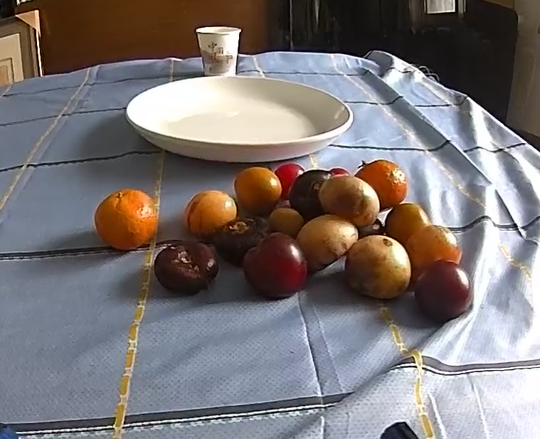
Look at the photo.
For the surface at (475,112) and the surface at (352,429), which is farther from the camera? the surface at (475,112)
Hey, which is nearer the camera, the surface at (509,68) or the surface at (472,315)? the surface at (472,315)
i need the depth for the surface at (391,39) 147 cm
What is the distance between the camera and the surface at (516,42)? 155 cm
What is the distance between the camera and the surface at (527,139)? 154 cm
